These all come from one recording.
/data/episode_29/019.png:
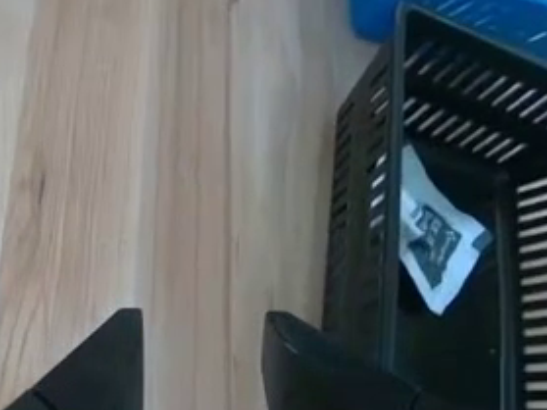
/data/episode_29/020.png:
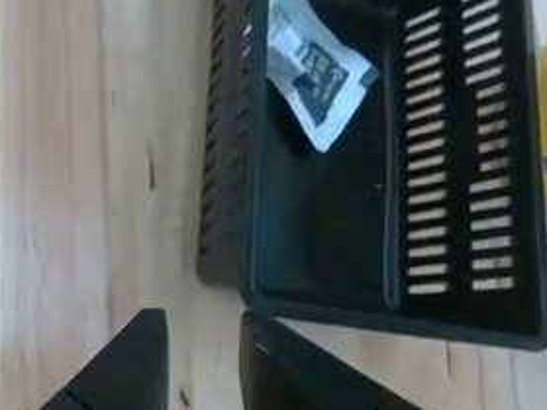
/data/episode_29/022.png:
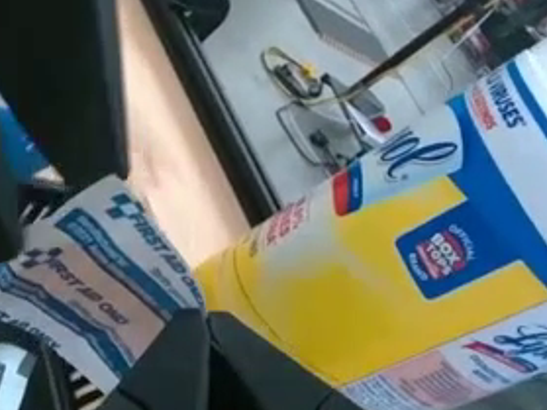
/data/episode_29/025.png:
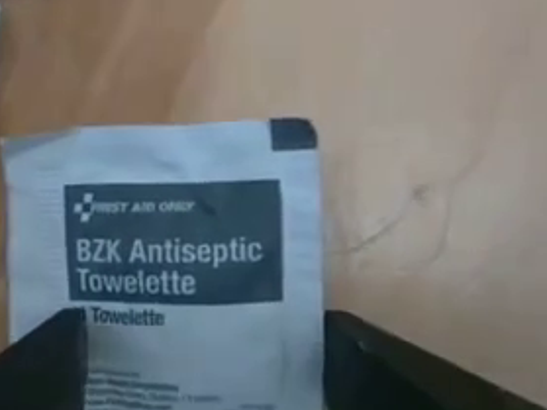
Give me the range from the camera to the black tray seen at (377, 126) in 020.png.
26.8 centimeters

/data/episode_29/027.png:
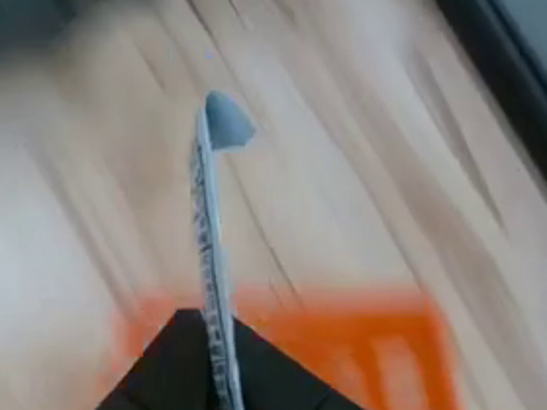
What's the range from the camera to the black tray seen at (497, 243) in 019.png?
28.2 centimeters

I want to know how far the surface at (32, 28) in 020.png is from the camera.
19.4 centimeters

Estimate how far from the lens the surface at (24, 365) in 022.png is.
22.1 centimeters

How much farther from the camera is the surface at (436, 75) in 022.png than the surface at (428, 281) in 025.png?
392.1 centimeters

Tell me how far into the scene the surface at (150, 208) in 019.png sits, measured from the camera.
21.1 centimeters

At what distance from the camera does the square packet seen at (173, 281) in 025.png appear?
9.9 centimeters

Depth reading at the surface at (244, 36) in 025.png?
9.9 centimeters

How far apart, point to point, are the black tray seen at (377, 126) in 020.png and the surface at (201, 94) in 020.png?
7.9 centimeters

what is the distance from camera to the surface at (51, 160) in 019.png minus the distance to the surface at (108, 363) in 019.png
11.9 centimeters

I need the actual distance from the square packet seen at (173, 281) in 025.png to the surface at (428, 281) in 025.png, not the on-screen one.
3.9 centimeters

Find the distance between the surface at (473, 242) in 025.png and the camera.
10.5 centimeters

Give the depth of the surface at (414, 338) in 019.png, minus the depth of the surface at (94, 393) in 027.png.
3.8 centimeters

